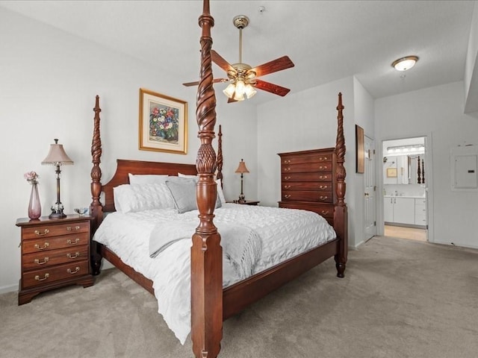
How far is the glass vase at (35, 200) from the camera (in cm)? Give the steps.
Edges: (34, 181), (34, 220)
Real span ≈ 37.8 cm
Span in pixels = 220 − 181 = 39 px
Focal length ≈ 240 px
Depth = focal length × real span ÷ span in pixels = 240 × 37.8 ÷ 39 = 232.6 cm
